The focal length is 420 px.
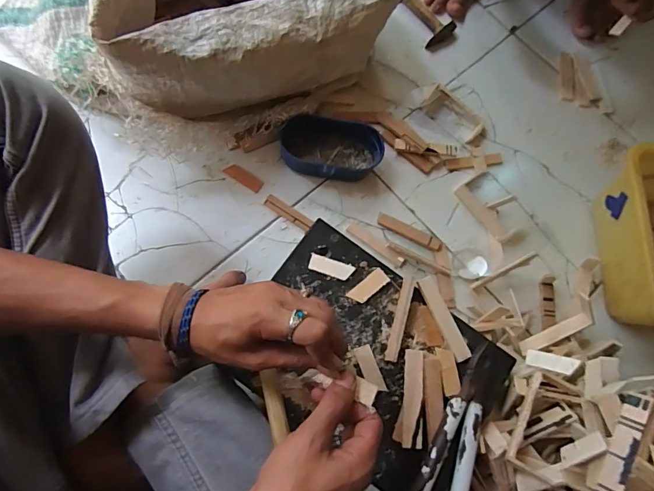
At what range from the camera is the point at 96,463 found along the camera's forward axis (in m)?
0.420

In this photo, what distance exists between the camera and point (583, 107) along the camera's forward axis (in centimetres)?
76.3

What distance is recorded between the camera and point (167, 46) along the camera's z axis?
1.544 feet

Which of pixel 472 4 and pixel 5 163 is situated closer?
pixel 5 163

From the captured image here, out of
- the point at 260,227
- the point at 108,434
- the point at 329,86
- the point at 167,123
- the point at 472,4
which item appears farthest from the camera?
the point at 472,4

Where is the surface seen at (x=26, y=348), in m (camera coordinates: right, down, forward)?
(-0.305, 0.105, 0.394)

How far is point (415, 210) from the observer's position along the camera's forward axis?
673mm

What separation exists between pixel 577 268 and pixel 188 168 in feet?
2.023

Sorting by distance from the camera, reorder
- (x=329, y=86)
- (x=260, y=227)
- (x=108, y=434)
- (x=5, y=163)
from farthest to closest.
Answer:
(x=329, y=86) > (x=260, y=227) > (x=108, y=434) > (x=5, y=163)

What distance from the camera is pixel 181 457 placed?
1.323ft

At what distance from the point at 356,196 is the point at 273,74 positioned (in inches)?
8.59

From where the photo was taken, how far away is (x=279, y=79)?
1.940 feet

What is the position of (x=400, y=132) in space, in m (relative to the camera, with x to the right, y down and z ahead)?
(0.116, -0.184, 0.692)

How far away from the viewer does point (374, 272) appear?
0.491 metres

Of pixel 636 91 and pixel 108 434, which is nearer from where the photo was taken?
pixel 108 434

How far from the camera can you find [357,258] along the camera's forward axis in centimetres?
49.5

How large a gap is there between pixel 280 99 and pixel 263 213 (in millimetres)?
179

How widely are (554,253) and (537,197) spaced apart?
0.310ft

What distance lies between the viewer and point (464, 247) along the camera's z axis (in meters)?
0.659

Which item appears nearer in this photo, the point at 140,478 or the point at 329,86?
the point at 140,478

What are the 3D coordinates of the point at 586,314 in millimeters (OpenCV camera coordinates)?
(346, 93, 601)

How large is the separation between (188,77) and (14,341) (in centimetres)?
35.5

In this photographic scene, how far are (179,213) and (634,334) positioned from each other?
27.71 inches
